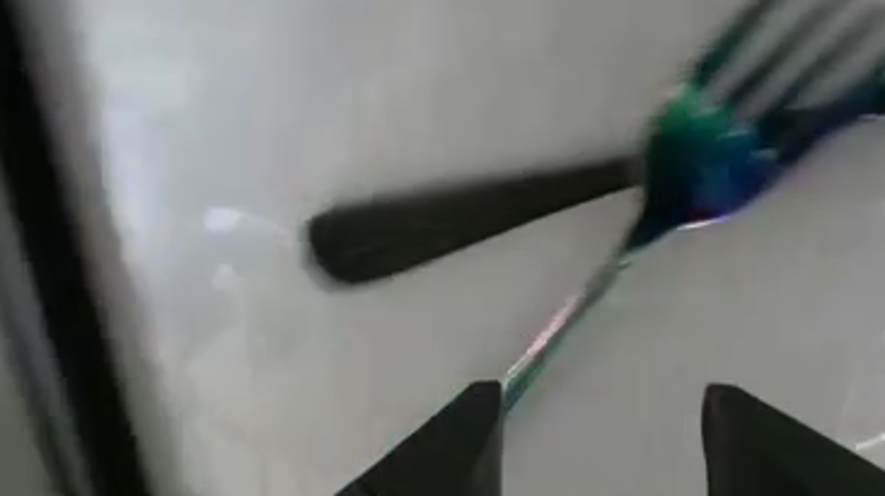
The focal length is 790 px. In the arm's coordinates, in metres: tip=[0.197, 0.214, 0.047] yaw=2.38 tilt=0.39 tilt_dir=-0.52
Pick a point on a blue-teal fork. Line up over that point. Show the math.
Blue-teal fork: pixel (685, 175)
Going straight down, the gripper lands at: (681, 275)
Offset right in the image: about 0.000 m
Offset up in the image: about 0.021 m
Image right, in the arm's axes = (cos(yaw), sin(yaw)) = (cos(2.38), sin(2.38)) = (-0.724, 0.690)
Image up, in the arm's axes = (-sin(yaw), cos(yaw)) = (-0.690, -0.724)
Move = offset right * image right + offset up * image up = 0.000 * (-0.724, 0.690) + 0.021 * (-0.690, -0.724) = (-0.014, -0.015) m
Goal = tip + move = (0.197, 0.214) + (-0.014, -0.015) = (0.183, 0.199) m
Distance to move = sqrt((-0.014)^2 + (-0.015)^2) = 0.021 m
Lined up to begin with (within 0.02 m)? 0.021 >= 0.02, so no
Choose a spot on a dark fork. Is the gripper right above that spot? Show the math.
Dark fork: pixel (770, 127)
Going straight down, the gripper lands at: (681, 275)
Offset right in the image: about 0.013 m
Offset up in the image: about 0.031 m
Image right, in the arm's axes = (cos(yaw), sin(yaw)) = (cos(2.38), sin(2.38)) = (-0.724, 0.690)
Image up, in the arm's axes = (-sin(yaw), cos(yaw)) = (-0.690, -0.724)
Move = offset right * image right + offset up * image up = 0.013 * (-0.724, 0.690) + 0.031 * (-0.690, -0.724) = (-0.031, -0.013) m
Goal = tip + move = (0.197, 0.214) + (-0.031, -0.013) = (0.166, 0.201) m
Distance to move = sqrt((-0.031)^2 + (-0.013)^2) = 0.034 m
Lined up (within 0.02 m)? 0.034 >= 0.02, so no
